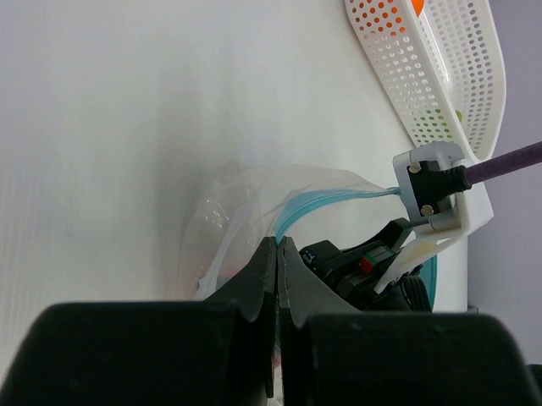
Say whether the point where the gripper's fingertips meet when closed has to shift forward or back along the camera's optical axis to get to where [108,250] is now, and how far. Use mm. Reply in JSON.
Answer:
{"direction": "forward", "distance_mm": 76}

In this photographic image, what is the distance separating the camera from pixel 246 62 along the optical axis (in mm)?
304

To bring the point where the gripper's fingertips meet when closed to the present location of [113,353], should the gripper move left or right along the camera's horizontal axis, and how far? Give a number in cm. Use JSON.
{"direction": "left", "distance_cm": 1.7}

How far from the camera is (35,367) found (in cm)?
3.1

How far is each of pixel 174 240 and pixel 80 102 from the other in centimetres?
11.5

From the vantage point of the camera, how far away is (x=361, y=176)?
16.49 inches

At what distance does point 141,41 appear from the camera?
24.1 centimetres

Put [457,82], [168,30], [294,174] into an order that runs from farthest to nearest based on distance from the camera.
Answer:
[457,82] > [294,174] > [168,30]

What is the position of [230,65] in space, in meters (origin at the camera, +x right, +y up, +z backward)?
(-0.039, 0.122, -0.292)

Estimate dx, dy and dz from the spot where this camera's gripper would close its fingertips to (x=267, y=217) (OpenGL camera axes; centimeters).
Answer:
(-0.9, 0.6, -16.4)

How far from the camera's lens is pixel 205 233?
0.274 metres

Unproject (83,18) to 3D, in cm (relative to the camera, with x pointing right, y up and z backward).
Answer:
(-12.7, 12.3, -21.6)

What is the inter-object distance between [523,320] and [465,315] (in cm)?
78.1

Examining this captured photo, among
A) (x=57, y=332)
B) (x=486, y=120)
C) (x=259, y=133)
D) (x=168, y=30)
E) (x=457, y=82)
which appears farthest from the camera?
(x=457, y=82)

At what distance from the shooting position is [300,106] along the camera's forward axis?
349 millimetres

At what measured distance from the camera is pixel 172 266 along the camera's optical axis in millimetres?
256

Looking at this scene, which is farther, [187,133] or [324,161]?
[324,161]

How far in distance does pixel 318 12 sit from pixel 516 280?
619 mm

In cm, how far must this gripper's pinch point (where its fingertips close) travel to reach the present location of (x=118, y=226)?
13.6

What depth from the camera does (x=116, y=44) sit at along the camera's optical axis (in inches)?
9.03

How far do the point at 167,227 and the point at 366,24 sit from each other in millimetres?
326

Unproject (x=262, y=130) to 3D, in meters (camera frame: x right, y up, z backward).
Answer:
(-0.012, 0.070, -0.315)

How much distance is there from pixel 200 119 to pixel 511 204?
25.65 inches

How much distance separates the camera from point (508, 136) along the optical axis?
25.69 inches

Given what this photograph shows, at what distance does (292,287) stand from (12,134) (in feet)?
0.654

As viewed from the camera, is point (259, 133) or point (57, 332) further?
point (259, 133)

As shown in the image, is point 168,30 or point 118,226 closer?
point 118,226
